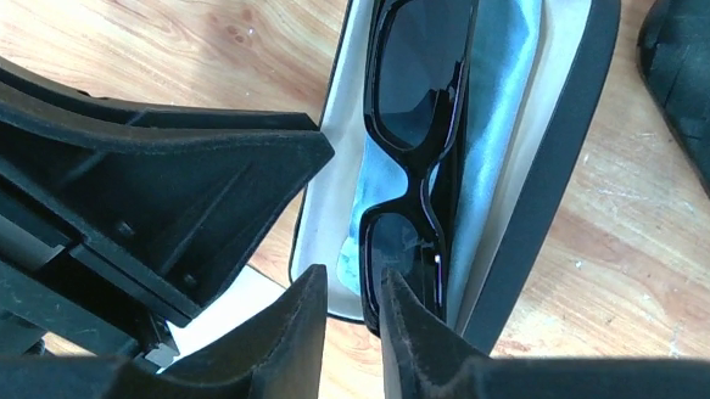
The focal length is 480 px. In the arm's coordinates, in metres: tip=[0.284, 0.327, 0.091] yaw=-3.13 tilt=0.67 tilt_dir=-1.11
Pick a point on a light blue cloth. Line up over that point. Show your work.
Light blue cloth: pixel (507, 29)
Where the gripper would land: (388, 241)
Gap right in the picture ≈ 0.039 m
Gap up in the picture ≈ 0.077 m
Picture right, in the arm's axes = (cos(yaw), sin(yaw)) = (cos(-3.13), sin(-3.13)) = (-1.000, -0.012)
Picture up, in the arm's axes = (-sin(yaw), cos(yaw)) = (0.012, -1.000)
Move = gap right × picture right + gap up × picture up = 0.039 × (-1.000, -0.012) + 0.077 × (0.012, -1.000) = (-0.038, -0.077) m
Target = tip + move = (0.284, 0.327) + (-0.038, -0.077) = (0.246, 0.250) m
Length of the move = √((-0.038)² + (-0.077)²) = 0.086 m
Lined up before moving (within 0.02 m)? 0.086 ≥ 0.02, so no
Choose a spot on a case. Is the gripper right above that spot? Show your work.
Case: pixel (580, 17)
Where the gripper would land: (388, 241)
Gap right in the picture ≈ 0.060 m
Gap up in the picture ≈ 0.075 m
Picture right, in the arm's axes = (cos(yaw), sin(yaw)) = (cos(-3.13), sin(-3.13)) = (-1.000, -0.012)
Picture up, in the arm's axes = (-sin(yaw), cos(yaw)) = (0.012, -1.000)
Move = gap right × picture right + gap up × picture up = 0.060 × (-1.000, -0.012) + 0.075 × (0.012, -1.000) = (-0.059, -0.076) m
Target = tip + move = (0.284, 0.327) + (-0.059, -0.076) = (0.225, 0.251) m
Length of the move = √((-0.059)² + (-0.076)²) = 0.096 m
Lined up (within 0.02 m)? 0.096 ≥ 0.02, so no
